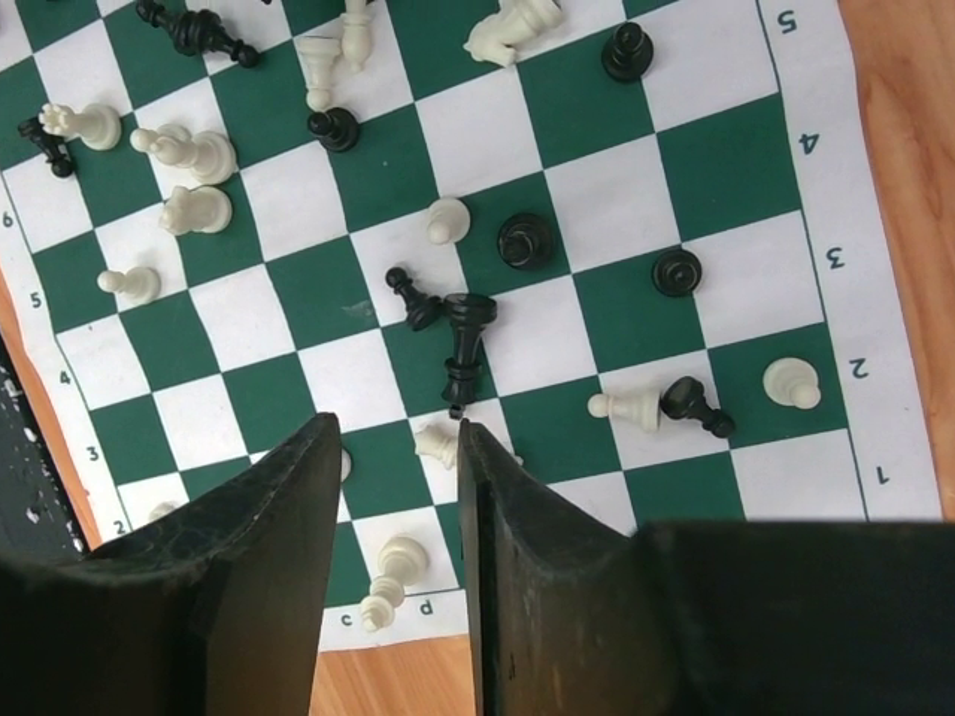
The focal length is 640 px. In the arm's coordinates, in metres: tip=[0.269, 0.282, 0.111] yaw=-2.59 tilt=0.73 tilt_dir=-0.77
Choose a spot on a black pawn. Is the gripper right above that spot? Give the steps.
Black pawn: at (685, 403)
Going straight down, the gripper lands at: (458, 364)
Error right in the picture: about 0.077 m
Error up in the picture: about -0.011 m
Picture right, in the arm's axes = (cos(yaw), sin(yaw)) = (cos(-2.59), sin(-2.59)) = (-0.852, -0.524)
Picture up, in the arm's axes = (-sin(yaw), cos(yaw)) = (0.524, -0.852)
Move = error right * picture right + error up * picture up = 0.077 * (-0.852, -0.524) + (-0.011) * (0.524, -0.852) = (-0.071, -0.031) m
New position = tip + move = (0.269, 0.282) + (-0.071, -0.031) = (0.198, 0.251) m
Distance to move = sqrt((-0.071)^2 + (-0.031)^2) = 0.077 m
Lined up (within 0.02 m)? 0.077 >= 0.02, so no
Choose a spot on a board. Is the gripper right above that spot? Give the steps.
Board: at (703, 160)
Going straight down, the gripper lands at: (458, 364)
Error right in the picture: about 0.079 m
Error up in the picture: about 0.069 m
Picture right, in the arm's axes = (cos(yaw), sin(yaw)) = (cos(-2.59), sin(-2.59)) = (-0.852, -0.524)
Picture up, in the arm's axes = (-sin(yaw), cos(yaw)) = (0.524, -0.852)
Move = error right * picture right + error up * picture up = 0.079 * (-0.852, -0.524) + 0.069 * (0.524, -0.852) = (-0.031, -0.100) m
New position = tip + move = (0.269, 0.282) + (-0.031, -0.100) = (0.238, 0.182) m
Distance to move = sqrt((-0.031)^2 + (-0.100)^2) = 0.105 m
Lined up (within 0.02 m)? 0.105 >= 0.02, so no
